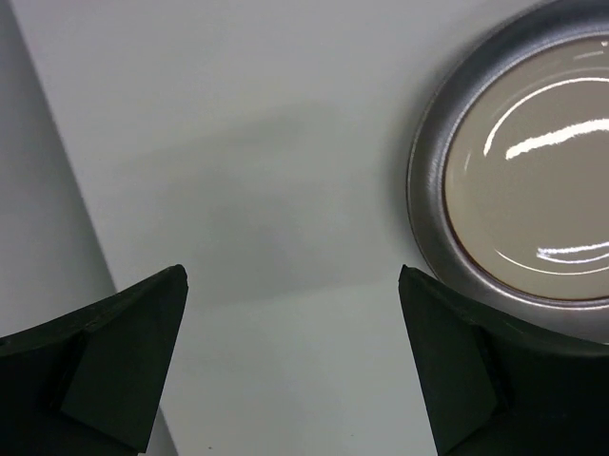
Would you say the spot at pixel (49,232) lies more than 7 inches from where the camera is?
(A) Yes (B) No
A
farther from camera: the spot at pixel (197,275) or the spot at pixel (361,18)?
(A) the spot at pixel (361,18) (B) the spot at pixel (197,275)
B
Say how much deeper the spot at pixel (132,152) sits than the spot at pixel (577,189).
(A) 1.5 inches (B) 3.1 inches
B
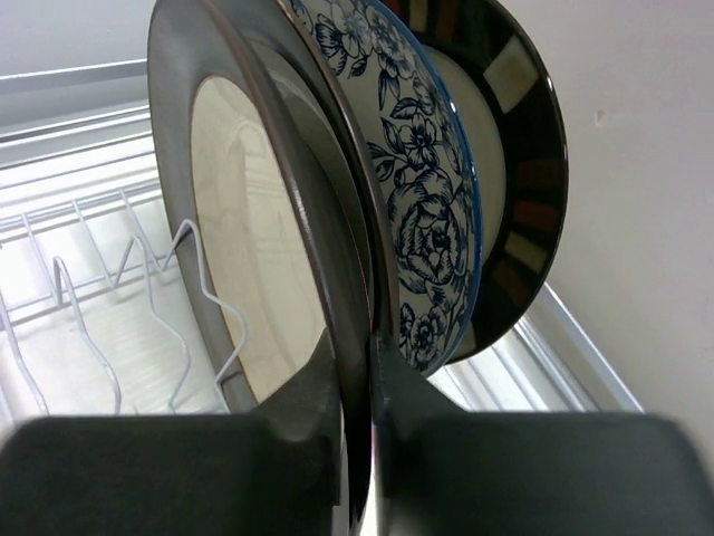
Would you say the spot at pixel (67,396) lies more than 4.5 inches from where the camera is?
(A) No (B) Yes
B
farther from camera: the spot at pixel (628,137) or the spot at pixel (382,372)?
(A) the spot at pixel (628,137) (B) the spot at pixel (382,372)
A
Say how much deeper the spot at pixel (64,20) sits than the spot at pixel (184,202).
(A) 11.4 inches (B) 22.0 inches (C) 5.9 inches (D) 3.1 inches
D
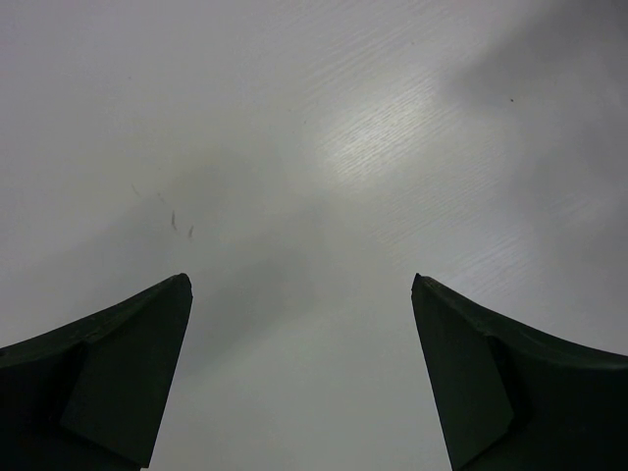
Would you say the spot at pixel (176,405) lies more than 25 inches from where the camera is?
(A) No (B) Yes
A
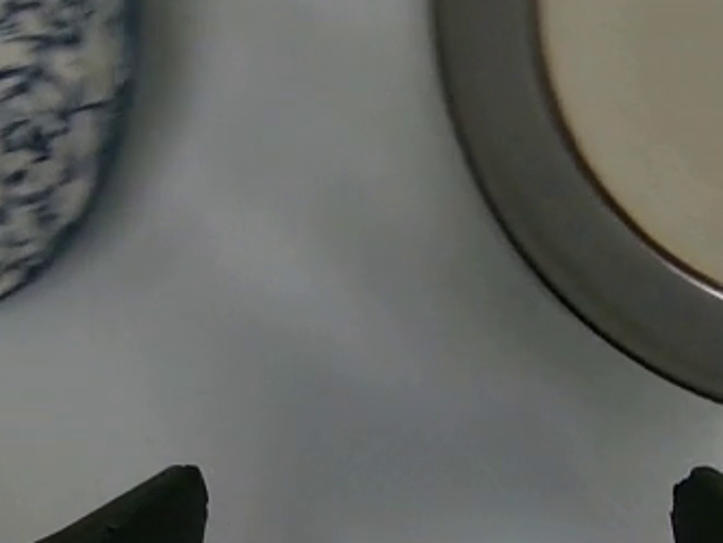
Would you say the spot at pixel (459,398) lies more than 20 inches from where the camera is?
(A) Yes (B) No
B
